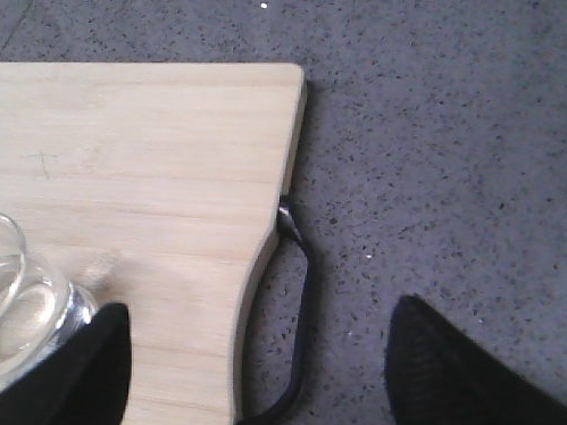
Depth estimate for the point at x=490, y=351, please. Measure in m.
~0.217 m

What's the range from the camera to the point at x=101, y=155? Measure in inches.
~10.9 in

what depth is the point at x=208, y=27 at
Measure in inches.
~13.7 in

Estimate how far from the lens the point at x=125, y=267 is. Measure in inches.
~9.4 in

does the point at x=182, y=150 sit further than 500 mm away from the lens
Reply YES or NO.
NO

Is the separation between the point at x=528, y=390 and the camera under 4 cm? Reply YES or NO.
NO

